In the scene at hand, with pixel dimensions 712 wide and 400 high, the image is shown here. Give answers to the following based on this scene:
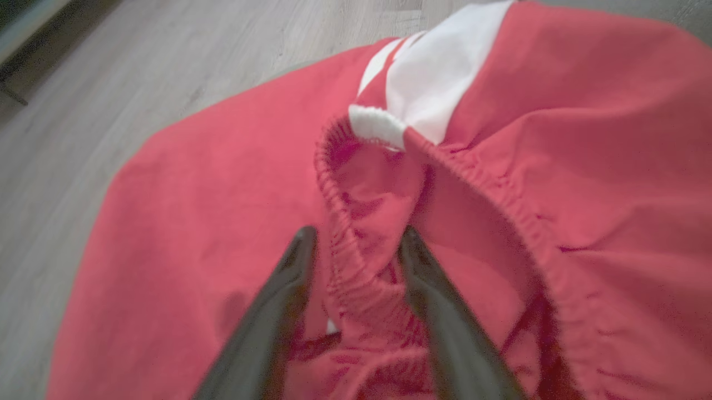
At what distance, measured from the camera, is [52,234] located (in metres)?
0.668

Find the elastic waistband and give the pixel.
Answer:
[328,183]
